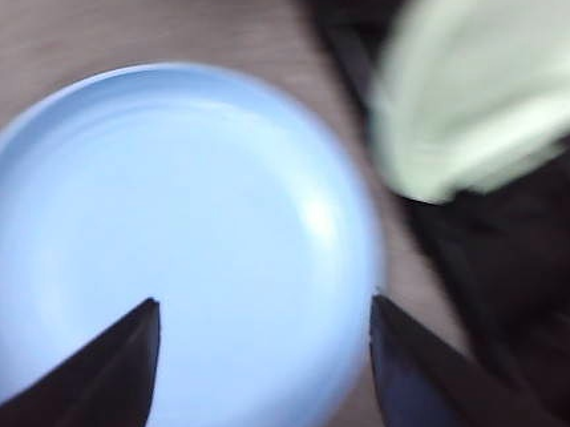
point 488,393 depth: 3.4 inches.
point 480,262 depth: 13.4 inches.
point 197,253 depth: 11.8 inches.
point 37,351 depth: 10.6 inches.
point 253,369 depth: 11.6 inches.
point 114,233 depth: 11.5 inches.
